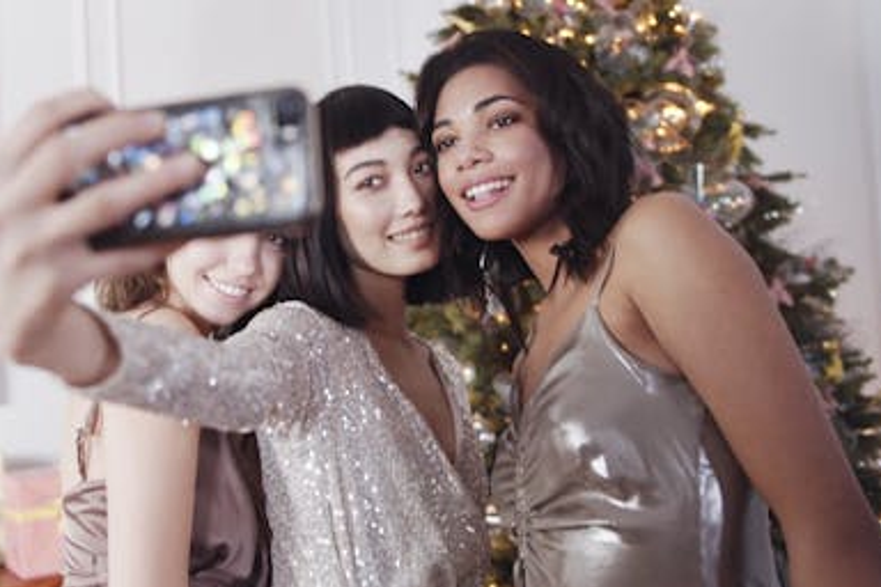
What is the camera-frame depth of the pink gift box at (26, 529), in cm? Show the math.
Opposite edges: (30, 468), (30, 578)
True size across the line of sight: about 30.4 cm
Apparent size = 578 - 468 = 110 px
Focal length: about 900 px
Depth = focal length * true size / apparent size = 900 * 30.4 / 110 = 248.7 cm
